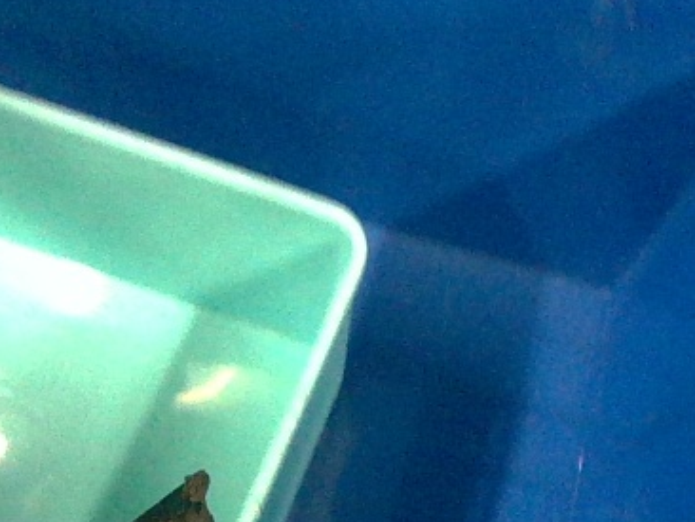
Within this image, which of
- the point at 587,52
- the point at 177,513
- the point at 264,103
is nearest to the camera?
the point at 177,513

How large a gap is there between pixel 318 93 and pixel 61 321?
13.5 centimetres

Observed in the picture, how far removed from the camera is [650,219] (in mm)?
258

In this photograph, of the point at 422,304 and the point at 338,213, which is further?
the point at 422,304

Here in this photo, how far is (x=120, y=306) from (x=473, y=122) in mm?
155

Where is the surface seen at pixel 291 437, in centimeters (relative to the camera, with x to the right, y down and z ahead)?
(-1.4, 4.4, 19.0)

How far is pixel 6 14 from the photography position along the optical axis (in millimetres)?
280

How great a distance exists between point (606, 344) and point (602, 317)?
0.041 feet

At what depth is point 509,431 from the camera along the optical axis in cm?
29.4

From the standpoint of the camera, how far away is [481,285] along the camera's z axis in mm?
318

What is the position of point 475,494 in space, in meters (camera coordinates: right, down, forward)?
(0.049, 0.091, 0.285)

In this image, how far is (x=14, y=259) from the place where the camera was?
320 millimetres

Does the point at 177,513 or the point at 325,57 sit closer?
the point at 177,513

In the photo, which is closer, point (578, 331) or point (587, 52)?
point (587, 52)

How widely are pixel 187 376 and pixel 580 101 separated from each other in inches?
6.83

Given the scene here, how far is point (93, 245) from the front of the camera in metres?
0.291

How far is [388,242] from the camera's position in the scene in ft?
1.067

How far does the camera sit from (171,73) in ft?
0.904

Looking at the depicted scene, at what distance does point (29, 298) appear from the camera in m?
0.313

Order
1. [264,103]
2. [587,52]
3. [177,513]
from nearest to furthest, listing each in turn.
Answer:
[177,513]
[587,52]
[264,103]

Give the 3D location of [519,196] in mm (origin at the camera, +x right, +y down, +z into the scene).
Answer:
(63, -24, 275)

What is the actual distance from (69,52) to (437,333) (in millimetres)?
168
